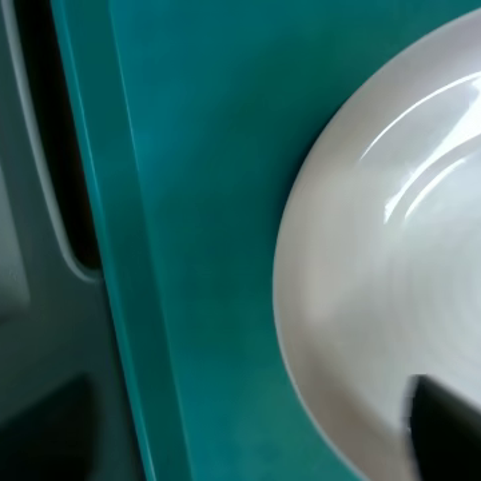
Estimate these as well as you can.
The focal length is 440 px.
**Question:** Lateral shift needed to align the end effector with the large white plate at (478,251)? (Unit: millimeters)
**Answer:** About 82 mm to the right.

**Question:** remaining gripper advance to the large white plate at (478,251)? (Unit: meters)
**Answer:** 0.068 m from the fingertips.

